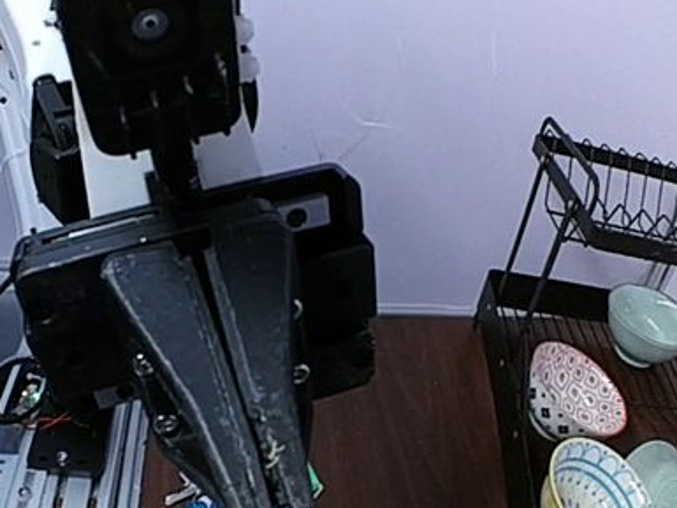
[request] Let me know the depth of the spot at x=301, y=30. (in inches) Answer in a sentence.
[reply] It's about 23.5 in away.
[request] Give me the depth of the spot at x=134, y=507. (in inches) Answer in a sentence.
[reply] I'd say 17.4 in.
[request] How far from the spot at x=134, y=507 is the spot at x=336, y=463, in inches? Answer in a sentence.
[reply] I'd say 7.2 in.
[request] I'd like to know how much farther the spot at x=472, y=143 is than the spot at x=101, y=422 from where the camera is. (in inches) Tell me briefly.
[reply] 7.3 in behind.
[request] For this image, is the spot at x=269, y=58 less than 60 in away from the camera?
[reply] yes
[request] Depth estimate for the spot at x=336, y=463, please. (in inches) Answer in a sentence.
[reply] It's 20.4 in away.
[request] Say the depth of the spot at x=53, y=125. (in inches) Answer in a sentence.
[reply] It's about 9.9 in away.
